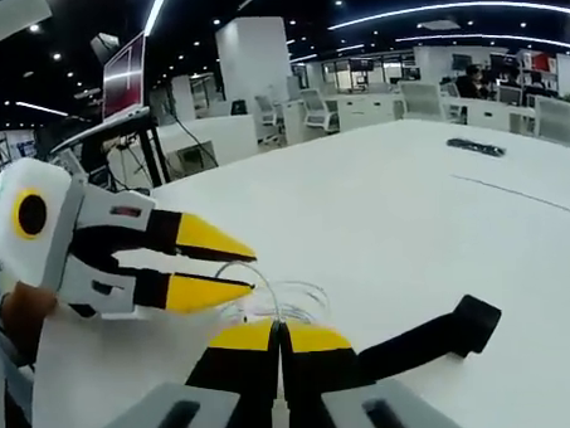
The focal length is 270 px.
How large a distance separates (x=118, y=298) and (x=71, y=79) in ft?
22.163

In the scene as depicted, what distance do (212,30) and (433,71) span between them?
502.0cm

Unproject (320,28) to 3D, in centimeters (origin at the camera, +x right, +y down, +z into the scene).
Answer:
(81.7, -416.6, 489.0)

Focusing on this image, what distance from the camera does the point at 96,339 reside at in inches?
6.42

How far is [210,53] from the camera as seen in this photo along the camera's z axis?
194.00 inches

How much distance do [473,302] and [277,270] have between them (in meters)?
0.166

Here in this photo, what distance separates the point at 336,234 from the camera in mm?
272

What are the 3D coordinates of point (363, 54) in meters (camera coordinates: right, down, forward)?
(1.821, -3.655, 5.152)

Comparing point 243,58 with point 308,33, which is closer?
point 243,58

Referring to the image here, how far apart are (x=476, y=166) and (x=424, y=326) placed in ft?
1.389

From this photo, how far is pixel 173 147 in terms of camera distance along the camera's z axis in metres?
1.920

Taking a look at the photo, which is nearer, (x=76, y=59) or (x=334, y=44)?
(x=76, y=59)

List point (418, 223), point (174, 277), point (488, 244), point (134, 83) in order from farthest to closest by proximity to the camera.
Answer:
point (134, 83) → point (418, 223) → point (488, 244) → point (174, 277)

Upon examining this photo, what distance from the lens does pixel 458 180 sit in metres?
0.350

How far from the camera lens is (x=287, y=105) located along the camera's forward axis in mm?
3622

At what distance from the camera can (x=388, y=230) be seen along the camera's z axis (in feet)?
0.864

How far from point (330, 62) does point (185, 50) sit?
10.707 feet

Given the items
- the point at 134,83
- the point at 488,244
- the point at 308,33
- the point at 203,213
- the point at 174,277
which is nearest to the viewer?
the point at 174,277

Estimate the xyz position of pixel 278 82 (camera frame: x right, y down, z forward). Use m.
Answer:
(-0.106, -2.393, 4.427)

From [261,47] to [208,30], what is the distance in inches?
54.37

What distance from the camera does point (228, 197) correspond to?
42.0cm

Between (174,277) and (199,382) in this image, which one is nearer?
(199,382)

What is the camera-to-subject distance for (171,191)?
496 mm
